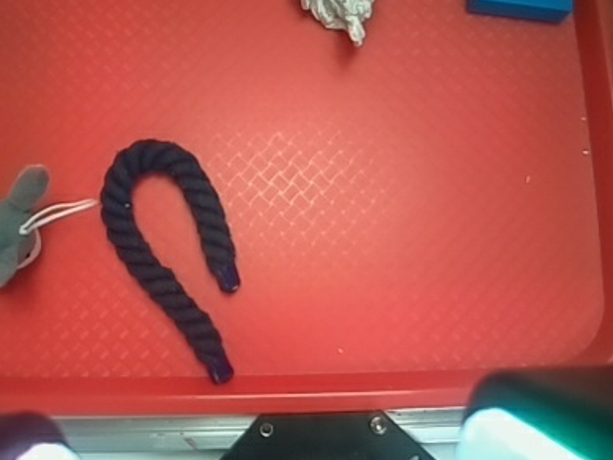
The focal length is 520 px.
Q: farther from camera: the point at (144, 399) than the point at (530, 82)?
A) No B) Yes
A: A
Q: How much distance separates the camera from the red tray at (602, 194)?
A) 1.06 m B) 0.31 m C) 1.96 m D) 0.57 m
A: B
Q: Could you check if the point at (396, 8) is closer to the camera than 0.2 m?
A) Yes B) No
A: B
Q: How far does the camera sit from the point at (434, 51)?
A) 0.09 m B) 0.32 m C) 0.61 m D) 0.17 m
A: B
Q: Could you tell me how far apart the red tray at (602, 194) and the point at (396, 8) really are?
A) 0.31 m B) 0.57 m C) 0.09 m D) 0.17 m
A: D
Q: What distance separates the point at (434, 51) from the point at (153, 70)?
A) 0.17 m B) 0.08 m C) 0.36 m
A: A
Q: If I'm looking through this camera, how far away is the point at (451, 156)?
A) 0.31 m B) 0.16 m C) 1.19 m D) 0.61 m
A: A
